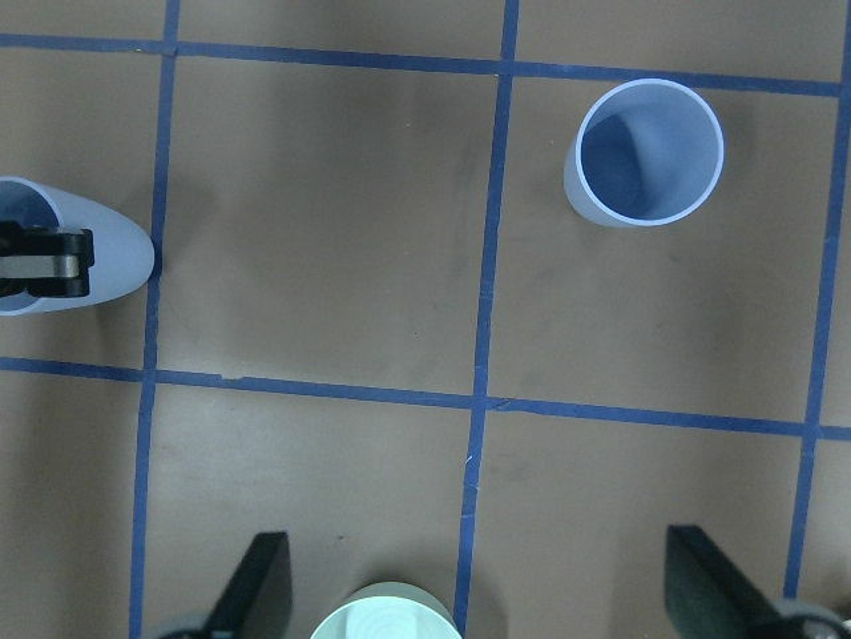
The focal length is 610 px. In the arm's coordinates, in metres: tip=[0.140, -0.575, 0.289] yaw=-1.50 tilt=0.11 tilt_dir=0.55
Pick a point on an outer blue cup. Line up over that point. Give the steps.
Outer blue cup: at (645, 156)
Going straight down, the gripper lands at: (467, 401)
Error right in the image ≈ 0.122 m
Error up in the image ≈ 0.168 m
Image right, in the arm's axes = (cos(yaw), sin(yaw)) = (cos(-1.50), sin(-1.50)) = (0.071, -0.997)
Image up, in the arm's axes = (-sin(yaw), cos(yaw)) = (0.997, 0.071)
Move = error right * image right + error up * image up = 0.122 * (0.071, -0.997) + 0.168 * (0.997, 0.071) = (0.176, -0.110) m
New position = tip + move = (0.140, -0.575) + (0.176, -0.110) = (0.316, -0.685) m
Distance to move = sqrt(0.176^2 + (-0.110)^2) = 0.208 m
Already lined up (within 0.02 m)? 0.208 >= 0.02, so no
